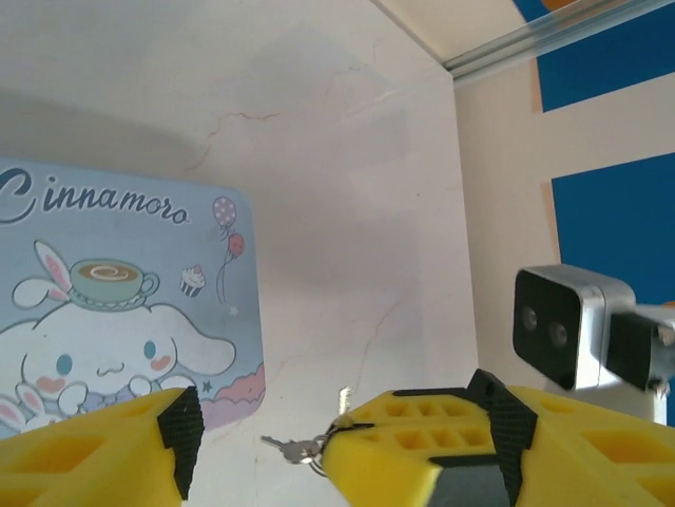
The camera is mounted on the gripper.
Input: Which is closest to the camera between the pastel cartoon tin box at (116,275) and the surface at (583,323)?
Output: the surface at (583,323)
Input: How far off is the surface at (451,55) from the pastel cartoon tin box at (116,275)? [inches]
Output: 27.9 in
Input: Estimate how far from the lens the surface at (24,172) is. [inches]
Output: 6.4 in
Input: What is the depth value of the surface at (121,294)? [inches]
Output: 7.3 in
